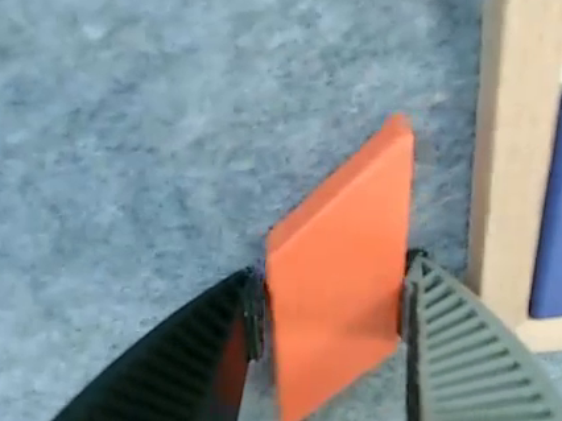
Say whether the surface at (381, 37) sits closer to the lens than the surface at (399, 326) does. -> yep
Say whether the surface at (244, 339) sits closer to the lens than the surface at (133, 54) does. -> nope
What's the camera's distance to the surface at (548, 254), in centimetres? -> ~10.7 cm
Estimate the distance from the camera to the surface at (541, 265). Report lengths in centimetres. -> ~10.9 cm
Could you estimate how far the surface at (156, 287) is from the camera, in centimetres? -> ~12.1 cm
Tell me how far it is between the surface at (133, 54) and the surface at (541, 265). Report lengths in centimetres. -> ~8.1 cm
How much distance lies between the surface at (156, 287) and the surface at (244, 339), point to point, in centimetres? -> ~2.1 cm
